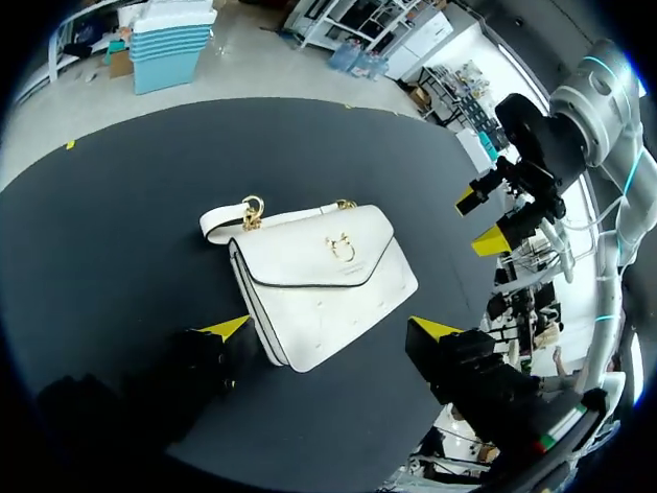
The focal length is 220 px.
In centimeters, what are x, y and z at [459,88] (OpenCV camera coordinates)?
(297.9, -360.6, 340.9)

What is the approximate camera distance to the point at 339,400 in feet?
0.738

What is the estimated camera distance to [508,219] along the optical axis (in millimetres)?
167

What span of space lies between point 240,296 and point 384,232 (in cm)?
18.9

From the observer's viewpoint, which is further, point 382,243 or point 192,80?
point 192,80

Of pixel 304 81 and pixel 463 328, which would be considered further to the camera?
pixel 304 81

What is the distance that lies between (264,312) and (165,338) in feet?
0.360

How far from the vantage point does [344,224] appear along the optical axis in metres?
0.248

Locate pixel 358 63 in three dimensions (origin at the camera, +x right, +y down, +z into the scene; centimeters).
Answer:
(43.3, -263.9, 235.4)

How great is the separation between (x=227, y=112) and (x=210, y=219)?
0.219 m

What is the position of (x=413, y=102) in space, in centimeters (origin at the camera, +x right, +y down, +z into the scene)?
(184.4, -313.1, 383.1)

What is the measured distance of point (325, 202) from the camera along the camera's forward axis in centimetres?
31.8

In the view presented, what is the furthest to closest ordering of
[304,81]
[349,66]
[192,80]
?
[349,66]
[304,81]
[192,80]

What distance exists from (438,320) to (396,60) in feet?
15.523

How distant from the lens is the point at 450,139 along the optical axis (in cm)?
99.5

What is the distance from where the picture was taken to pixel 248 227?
8.05 inches

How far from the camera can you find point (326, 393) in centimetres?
22.1

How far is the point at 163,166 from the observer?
201mm

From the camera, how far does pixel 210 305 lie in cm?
19.2

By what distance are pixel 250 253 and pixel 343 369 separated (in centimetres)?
18.0

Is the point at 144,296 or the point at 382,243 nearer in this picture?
the point at 144,296

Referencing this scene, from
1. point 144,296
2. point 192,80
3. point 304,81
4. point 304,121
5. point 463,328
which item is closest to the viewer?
point 144,296

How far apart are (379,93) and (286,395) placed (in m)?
3.871
